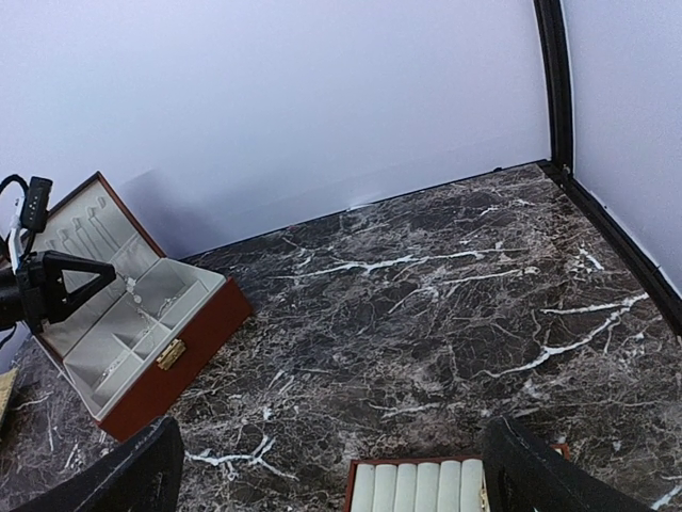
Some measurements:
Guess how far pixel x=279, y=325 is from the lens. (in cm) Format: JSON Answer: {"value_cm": 41.3}
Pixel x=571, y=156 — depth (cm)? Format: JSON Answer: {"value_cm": 49.0}
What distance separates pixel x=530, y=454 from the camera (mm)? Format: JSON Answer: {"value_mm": 68}
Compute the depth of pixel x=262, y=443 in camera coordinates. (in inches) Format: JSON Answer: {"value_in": 11.8}
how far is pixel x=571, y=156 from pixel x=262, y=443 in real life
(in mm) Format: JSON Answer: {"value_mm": 593}
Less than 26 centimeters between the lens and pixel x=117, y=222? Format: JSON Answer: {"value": false}
